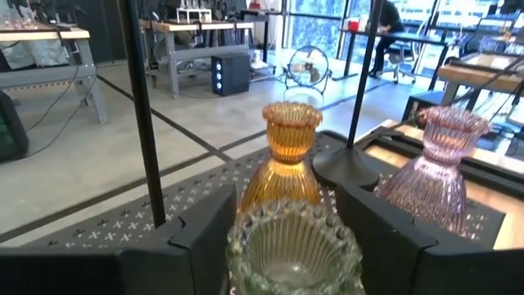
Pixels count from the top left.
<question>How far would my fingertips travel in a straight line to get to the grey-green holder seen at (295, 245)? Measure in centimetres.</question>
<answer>2.2 cm.</answer>
